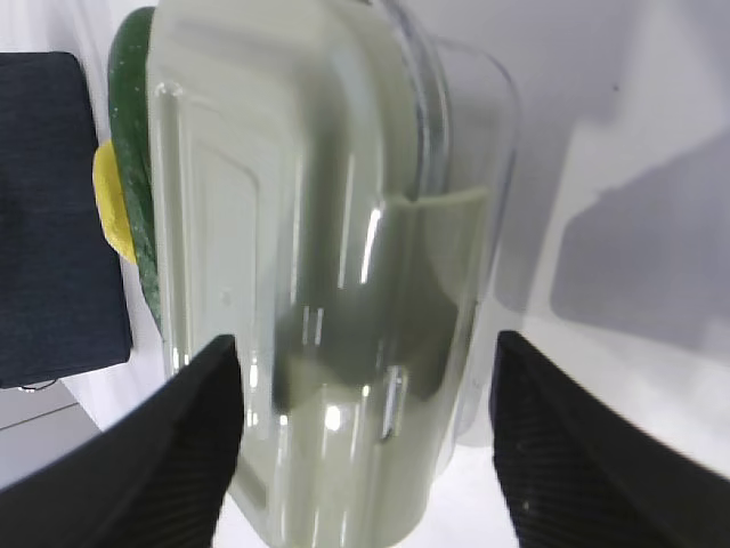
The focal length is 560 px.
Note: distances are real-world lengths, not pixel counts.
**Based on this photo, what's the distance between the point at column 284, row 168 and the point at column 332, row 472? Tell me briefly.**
Close to 2.4 in.

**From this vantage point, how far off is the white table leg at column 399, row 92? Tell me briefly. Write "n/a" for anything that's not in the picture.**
n/a

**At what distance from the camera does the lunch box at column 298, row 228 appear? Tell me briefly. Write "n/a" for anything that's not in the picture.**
Roughly 4.0 in from the viewpoint.

